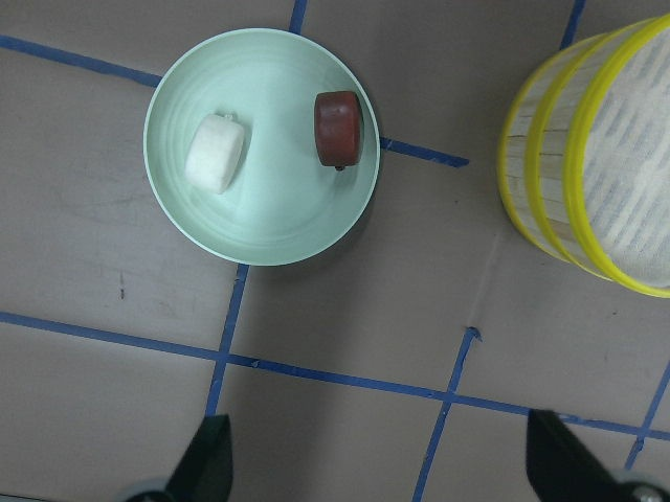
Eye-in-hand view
Judging from the image, the white bun near [217, 153] is about 7 centimeters long.
Judging from the image, the brown bun near [340, 129] is about 7 centimeters long.
Width-wise, the white bun near [217, 153] comes in at 4 centimeters.
Comparing how far the steamer near [572, 145] and the brown bun near [340, 129] are from the camera, the farther is the brown bun.
The width across the brown bun near [340, 129] works out to 4 centimeters.
